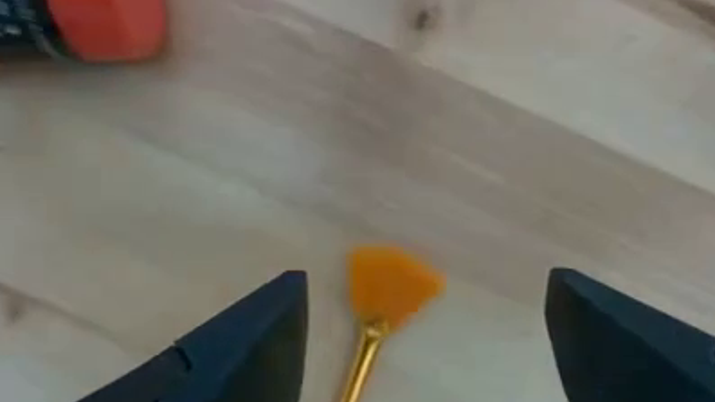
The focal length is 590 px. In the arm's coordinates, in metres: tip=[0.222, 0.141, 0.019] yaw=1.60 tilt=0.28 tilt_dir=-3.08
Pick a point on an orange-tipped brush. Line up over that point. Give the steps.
Orange-tipped brush: pixel (395, 283)
Going straight down, the gripper lands at: (430, 267)
Error right in the picture: about -0.008 m
Error up in the picture: about -0.004 m
Picture right, in the arm's axes = (cos(yaw), sin(yaw)) = (cos(1.60), sin(1.60)) = (-0.029, 1.000)
Picture up, in the arm's axes = (-sin(yaw), cos(yaw)) = (-1.000, -0.029)
Move = error right * picture right + error up * picture up = -0.008 * (-0.029, 1.000) + (-0.004) * (-1.000, -0.029) = (0.004, -0.008) m
Goal = tip + move = (0.222, 0.141) + (0.004, -0.008) = (0.226, 0.133) m
Distance to move = sqrt(0.004^2 + (-0.008)^2) = 0.009 m
Already lined up (within 0.02 m)? 0.009 < 0.02, so yes
